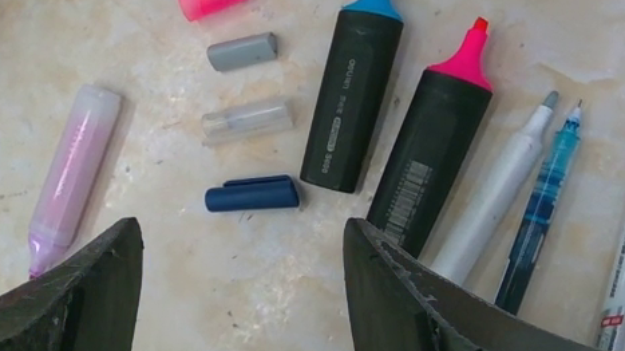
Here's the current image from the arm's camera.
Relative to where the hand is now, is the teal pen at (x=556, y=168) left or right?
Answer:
Right.
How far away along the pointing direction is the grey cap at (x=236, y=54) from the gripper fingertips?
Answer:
About 12.3 cm.
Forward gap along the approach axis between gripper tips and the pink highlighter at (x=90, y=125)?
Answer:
About 11.5 cm.
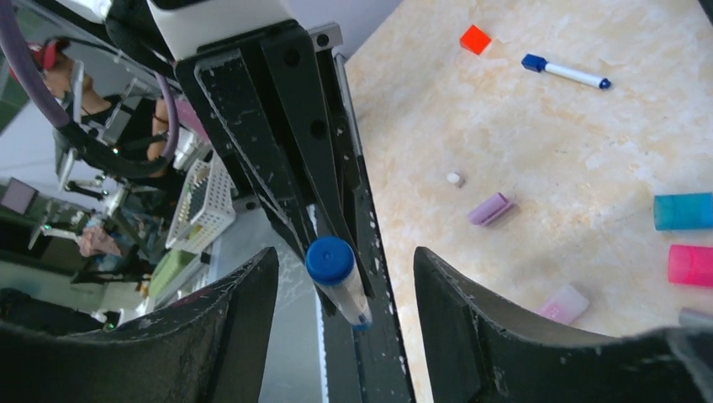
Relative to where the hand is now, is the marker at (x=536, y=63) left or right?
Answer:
Right.
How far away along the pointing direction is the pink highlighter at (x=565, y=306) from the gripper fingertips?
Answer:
About 4.2 cm.
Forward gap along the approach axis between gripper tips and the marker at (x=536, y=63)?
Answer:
About 29.1 cm.
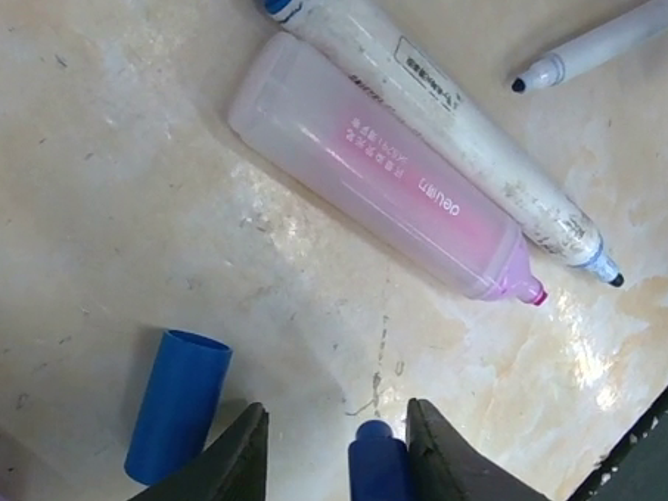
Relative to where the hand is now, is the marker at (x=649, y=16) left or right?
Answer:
Right.
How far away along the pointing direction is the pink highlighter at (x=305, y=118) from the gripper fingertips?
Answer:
About 3.3 cm.
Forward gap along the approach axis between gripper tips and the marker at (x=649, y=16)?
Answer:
About 10.8 cm.
